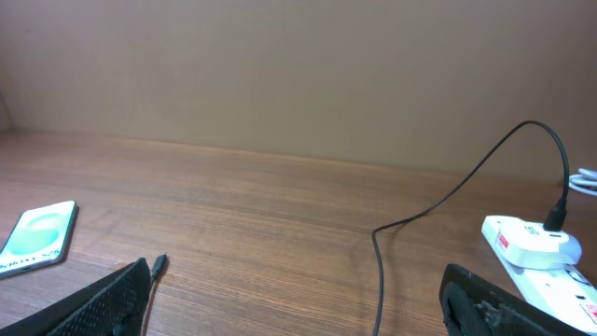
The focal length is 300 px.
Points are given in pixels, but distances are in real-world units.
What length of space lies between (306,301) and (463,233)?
246 mm

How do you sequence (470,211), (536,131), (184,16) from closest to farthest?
(470,211)
(536,131)
(184,16)

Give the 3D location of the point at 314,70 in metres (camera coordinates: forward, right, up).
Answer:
(0.574, 0.037, 0.183)

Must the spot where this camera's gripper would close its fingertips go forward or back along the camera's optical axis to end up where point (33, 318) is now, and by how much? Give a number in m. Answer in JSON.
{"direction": "back", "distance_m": 0.035}

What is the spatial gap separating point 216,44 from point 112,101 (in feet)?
1.081

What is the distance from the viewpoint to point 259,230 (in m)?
0.420

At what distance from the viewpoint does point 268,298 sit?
0.314 meters

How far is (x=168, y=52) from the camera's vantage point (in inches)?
25.14

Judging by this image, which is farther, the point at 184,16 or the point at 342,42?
the point at 184,16

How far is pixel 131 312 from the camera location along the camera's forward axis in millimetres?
85

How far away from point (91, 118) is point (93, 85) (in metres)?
0.093

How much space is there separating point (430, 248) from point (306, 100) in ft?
1.168

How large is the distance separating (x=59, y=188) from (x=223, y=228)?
0.341 meters

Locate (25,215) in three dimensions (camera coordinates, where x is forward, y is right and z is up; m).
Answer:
(0.443, -0.399, -0.071)

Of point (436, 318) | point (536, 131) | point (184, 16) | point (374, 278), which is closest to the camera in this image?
point (436, 318)

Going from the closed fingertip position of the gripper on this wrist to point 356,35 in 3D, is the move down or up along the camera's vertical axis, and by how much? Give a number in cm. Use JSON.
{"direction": "up", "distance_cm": 26.5}

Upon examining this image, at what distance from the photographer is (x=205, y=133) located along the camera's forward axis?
703 mm

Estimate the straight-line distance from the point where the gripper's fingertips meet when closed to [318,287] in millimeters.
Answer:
253

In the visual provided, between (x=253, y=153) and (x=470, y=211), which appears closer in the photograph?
(x=470, y=211)

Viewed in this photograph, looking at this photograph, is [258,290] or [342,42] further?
[342,42]

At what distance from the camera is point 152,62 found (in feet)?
2.159

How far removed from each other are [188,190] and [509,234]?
0.464 meters

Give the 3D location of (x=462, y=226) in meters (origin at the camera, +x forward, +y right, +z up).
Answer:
(0.426, 0.236, -0.084)

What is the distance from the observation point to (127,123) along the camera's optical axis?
2.466ft

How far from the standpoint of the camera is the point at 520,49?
1.553 feet

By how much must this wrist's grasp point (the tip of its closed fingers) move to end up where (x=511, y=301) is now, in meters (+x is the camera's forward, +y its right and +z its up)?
(-0.026, 0.050, 0.004)

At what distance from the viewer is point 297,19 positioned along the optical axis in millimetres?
542
